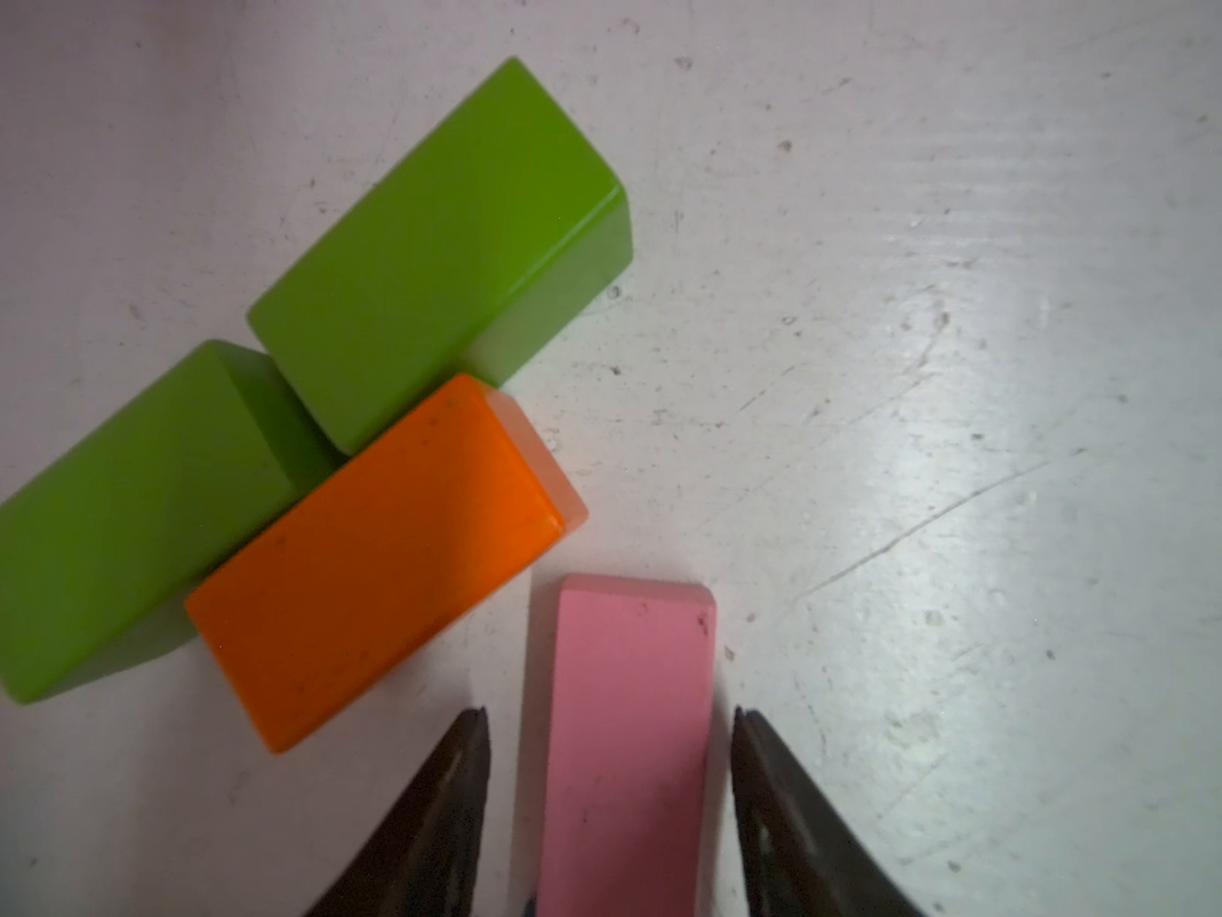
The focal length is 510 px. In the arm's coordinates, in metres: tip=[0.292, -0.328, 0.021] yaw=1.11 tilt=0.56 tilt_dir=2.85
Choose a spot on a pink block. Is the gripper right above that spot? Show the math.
Pink block: pixel (630, 657)
Going straight down, the gripper lands at: (606, 740)
Error right in the image: about 0.005 m
Error up in the image: about 0.016 m
Image right, in the arm's axes = (cos(yaw), sin(yaw)) = (cos(1.11), sin(1.11)) = (0.445, 0.896)
Image up, in the arm's axes = (-sin(yaw), cos(yaw)) = (-0.896, 0.445)
Move = error right * image right + error up * image up = 0.005 * (0.445, 0.896) + 0.016 * (-0.896, 0.445) = (-0.012, 0.012) m
Target = tip + move = (0.292, -0.328) + (-0.012, 0.012) = (0.280, -0.316) m
Length of the move = sqrt((-0.012)^2 + 0.012^2) = 0.017 m
Lined up (within 0.02 m)? 0.017 < 0.02, so yes
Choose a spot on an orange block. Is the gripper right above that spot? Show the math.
Orange block: pixel (376, 554)
Going straight down, the gripper lands at: (606, 740)
Error right in the image: about -0.035 m
Error up in the image: about 0.034 m
Image right, in the arm's axes = (cos(yaw), sin(yaw)) = (cos(1.11), sin(1.11)) = (0.445, 0.896)
Image up, in the arm's axes = (-sin(yaw), cos(yaw)) = (-0.896, 0.445)
Move = error right * image right + error up * image up = -0.035 * (0.445, 0.896) + 0.034 * (-0.896, 0.445) = (-0.046, -0.016) m
Target = tip + move = (0.292, -0.328) + (-0.046, -0.016) = (0.246, -0.344) m
Length of the move = sqrt((-0.046)^2 + (-0.016)^2) = 0.049 m
Lined up (within 0.02 m)? 0.049 >= 0.02, so no
